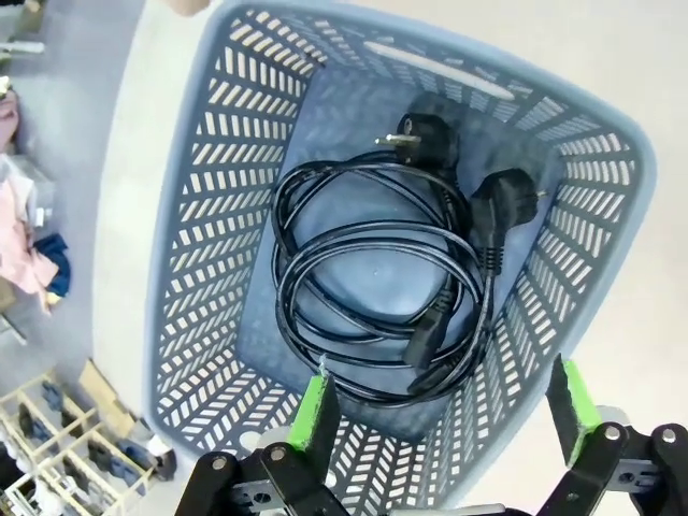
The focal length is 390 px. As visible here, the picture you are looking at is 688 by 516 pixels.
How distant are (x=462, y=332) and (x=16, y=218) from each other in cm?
209.5

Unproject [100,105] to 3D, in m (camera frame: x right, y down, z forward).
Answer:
(-1.090, -0.705, 1.396)

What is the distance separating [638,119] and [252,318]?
36.3 cm

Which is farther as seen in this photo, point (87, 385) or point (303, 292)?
point (87, 385)

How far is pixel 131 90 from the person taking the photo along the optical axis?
1324 millimetres

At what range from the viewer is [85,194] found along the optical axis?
60.85 inches

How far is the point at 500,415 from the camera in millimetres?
199

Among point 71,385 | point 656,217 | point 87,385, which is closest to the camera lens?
point 656,217

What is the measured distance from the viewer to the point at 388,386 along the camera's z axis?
12.66 inches

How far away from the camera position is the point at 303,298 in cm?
32.2

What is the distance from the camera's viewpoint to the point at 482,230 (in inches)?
9.20

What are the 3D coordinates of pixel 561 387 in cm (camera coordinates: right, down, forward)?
(7.2, 4.1, 11.0)

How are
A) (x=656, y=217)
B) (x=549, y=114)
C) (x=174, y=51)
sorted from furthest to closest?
(x=174, y=51) > (x=656, y=217) > (x=549, y=114)

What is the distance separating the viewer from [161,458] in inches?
78.18

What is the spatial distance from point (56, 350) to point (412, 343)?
101.99 inches

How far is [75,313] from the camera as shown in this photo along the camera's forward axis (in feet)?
5.84

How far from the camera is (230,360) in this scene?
352 mm

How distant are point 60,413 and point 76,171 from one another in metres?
1.55

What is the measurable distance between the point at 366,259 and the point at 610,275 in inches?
7.34

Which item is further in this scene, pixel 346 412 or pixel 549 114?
pixel 346 412

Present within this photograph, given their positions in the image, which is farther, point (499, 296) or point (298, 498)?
point (499, 296)

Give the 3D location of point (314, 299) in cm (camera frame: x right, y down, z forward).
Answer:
(-2.5, 2.9, 32.0)

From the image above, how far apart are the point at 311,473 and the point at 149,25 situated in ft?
5.60
